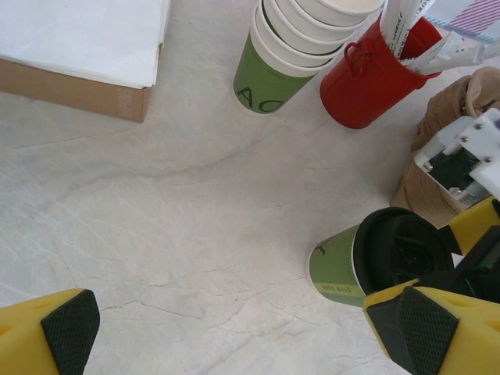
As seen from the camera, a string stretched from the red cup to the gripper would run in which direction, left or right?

left

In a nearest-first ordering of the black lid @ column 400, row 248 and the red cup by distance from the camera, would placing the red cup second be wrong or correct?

correct

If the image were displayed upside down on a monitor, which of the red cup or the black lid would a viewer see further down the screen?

the red cup

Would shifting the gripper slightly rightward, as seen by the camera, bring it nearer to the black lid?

yes

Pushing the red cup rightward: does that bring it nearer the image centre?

no

